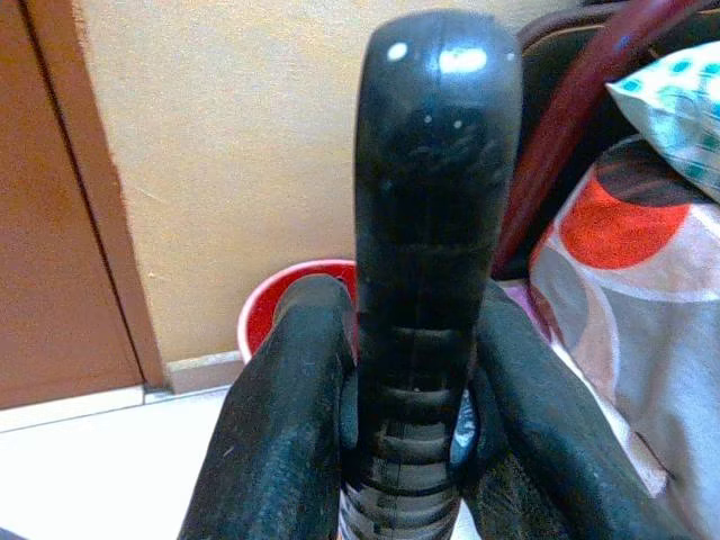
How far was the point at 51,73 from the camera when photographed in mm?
433

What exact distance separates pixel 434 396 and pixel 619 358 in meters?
0.479

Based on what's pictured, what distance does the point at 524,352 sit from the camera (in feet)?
0.222

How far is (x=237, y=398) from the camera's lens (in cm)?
6.2

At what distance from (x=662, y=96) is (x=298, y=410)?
0.478 meters

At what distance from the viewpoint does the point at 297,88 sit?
1.660 feet

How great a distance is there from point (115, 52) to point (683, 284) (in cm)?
56.4

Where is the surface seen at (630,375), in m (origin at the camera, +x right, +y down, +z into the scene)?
(0.267, 0.111, 0.451)

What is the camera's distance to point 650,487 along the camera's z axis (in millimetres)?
430

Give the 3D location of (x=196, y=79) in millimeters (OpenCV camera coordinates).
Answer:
(-169, -189, 472)

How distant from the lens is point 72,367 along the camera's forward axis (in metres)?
0.719

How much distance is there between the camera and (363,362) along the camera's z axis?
0.065m

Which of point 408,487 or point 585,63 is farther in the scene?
point 585,63

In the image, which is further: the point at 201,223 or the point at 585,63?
the point at 201,223

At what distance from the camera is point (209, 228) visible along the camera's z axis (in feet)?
1.985

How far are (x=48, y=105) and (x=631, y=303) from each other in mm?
608

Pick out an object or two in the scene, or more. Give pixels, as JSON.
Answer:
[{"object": "upright black ribbed dustpan handle", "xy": [433, 226]}]

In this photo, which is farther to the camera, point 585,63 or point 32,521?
point 32,521
